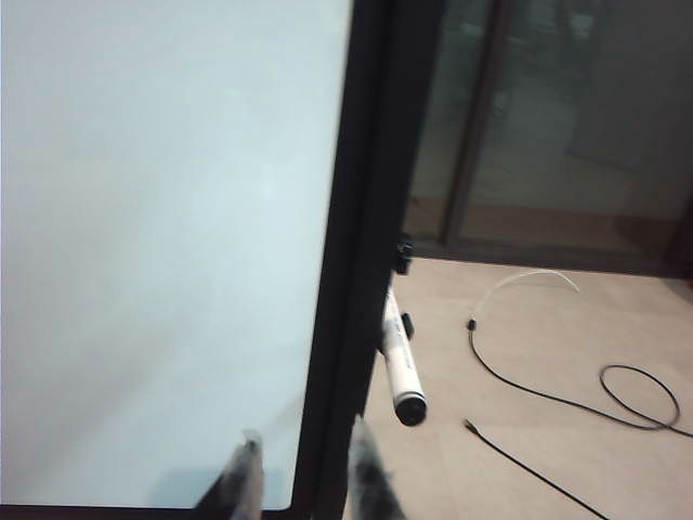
camera depth of the spot at (371, 391) (feet): 4.6
the spot at (387, 438) z distance from camera (feet): 4.2
camera distance difference the spot at (387, 403) vs the spot at (186, 459) (feet): 3.4
